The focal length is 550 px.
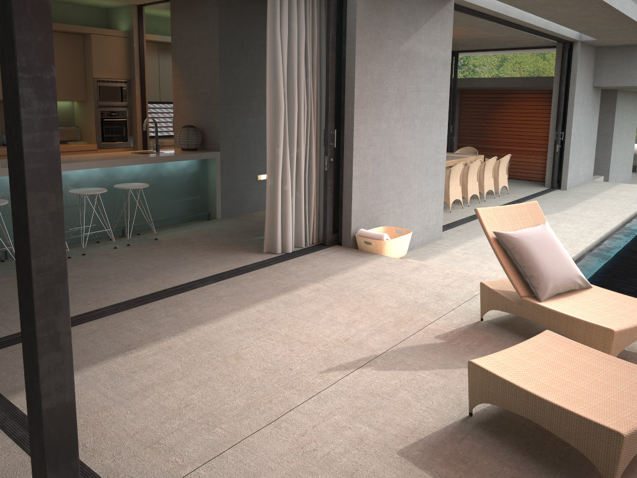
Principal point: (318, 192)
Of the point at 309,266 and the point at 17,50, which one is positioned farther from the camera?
the point at 309,266

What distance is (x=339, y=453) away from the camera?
8.22 ft

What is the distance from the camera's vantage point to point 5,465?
2356 millimetres

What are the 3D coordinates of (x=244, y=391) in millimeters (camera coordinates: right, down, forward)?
(-406, 1094, 3025)

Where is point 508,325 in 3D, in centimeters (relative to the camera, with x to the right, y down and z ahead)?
(138, 96, 399)

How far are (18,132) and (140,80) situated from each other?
6977 millimetres

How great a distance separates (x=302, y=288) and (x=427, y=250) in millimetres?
2885

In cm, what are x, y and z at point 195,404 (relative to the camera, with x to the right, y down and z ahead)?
(-65, 111, 289)

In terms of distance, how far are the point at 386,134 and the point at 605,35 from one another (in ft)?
23.6

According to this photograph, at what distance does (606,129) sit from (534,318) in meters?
13.8

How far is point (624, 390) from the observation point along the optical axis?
2.56m

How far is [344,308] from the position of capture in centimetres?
427

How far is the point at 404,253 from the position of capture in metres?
6.16

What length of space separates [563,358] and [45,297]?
2.48 metres

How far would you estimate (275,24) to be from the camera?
17.6 ft

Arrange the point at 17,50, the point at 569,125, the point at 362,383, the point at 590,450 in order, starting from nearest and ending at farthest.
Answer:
the point at 17,50 → the point at 590,450 → the point at 362,383 → the point at 569,125

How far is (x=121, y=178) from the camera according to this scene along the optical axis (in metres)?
6.37

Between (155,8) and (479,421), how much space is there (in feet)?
25.2

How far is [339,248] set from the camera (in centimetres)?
605

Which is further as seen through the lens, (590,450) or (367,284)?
(367,284)

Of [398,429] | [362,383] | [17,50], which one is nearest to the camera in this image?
[17,50]

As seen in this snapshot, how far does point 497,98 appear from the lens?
17.7 m

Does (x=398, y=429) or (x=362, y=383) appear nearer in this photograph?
(x=398, y=429)
